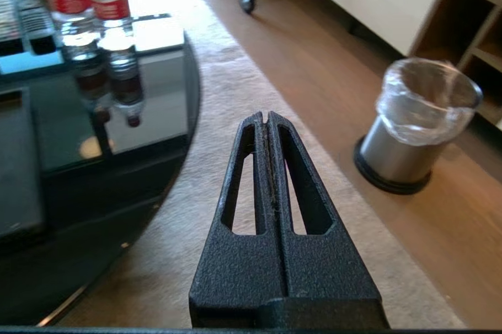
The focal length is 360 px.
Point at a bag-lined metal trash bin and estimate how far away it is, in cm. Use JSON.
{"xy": [414, 127], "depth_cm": 81.7}
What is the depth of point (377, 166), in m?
1.019
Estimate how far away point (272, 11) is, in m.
1.721
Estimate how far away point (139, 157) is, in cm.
44.5
